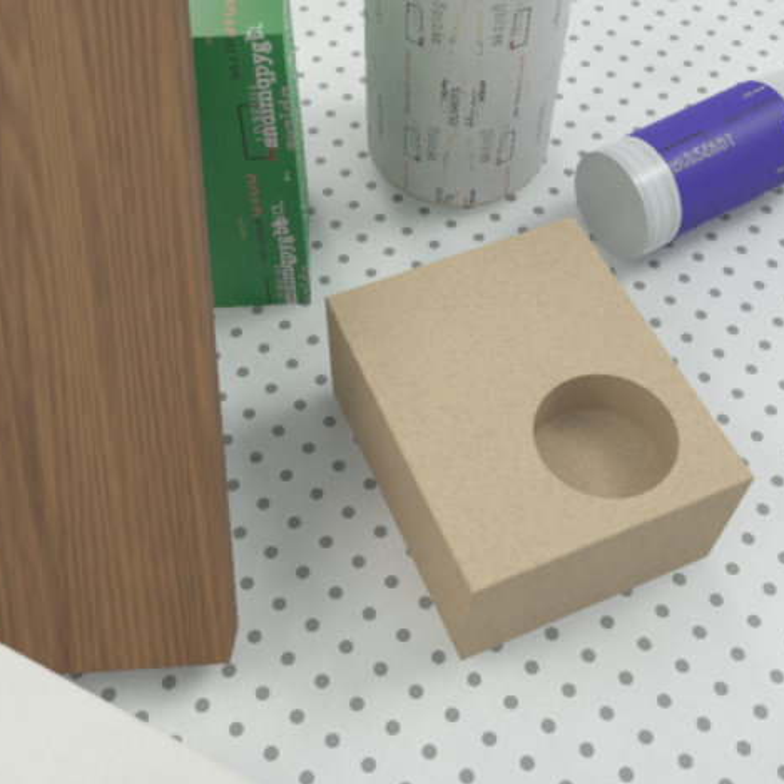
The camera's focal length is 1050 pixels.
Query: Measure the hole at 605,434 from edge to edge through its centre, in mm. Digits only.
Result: 42
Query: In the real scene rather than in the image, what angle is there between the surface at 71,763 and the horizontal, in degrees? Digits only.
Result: 0
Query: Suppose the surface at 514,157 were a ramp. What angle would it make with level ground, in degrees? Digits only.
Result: 90
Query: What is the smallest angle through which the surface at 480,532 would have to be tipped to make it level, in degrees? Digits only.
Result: 0
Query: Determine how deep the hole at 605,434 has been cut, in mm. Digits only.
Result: 20
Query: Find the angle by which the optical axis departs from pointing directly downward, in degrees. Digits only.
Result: 33
